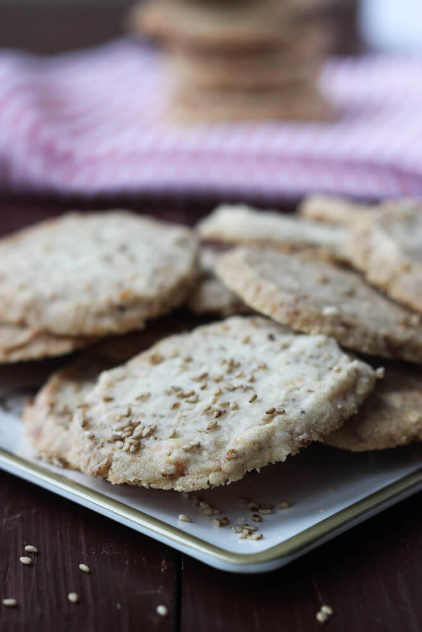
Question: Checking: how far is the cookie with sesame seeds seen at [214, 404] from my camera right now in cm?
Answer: 25.8

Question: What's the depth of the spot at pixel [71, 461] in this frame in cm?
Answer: 25.8

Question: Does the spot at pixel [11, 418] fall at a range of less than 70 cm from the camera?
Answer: Yes

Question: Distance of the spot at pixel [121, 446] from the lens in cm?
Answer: 25.2

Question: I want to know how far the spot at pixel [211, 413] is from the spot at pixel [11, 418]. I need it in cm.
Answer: 6.3

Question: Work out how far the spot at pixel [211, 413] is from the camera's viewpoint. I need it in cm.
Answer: 25.6

